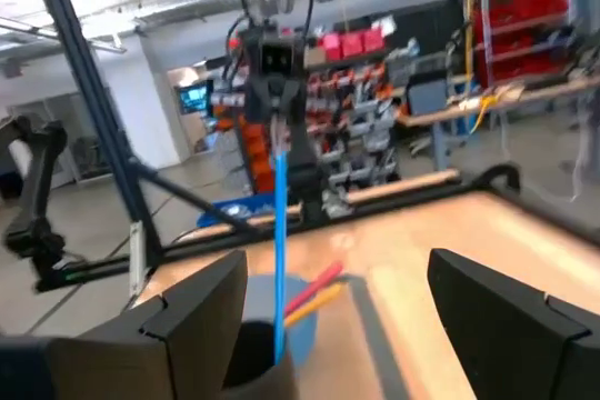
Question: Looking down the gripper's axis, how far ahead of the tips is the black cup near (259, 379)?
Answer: 3.3 in

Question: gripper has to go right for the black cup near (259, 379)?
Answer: no

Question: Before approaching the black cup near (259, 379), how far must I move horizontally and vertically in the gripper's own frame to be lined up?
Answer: left 1.5 in, down 5.3 in

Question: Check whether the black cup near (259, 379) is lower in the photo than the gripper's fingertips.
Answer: yes

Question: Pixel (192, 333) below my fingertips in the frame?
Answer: yes

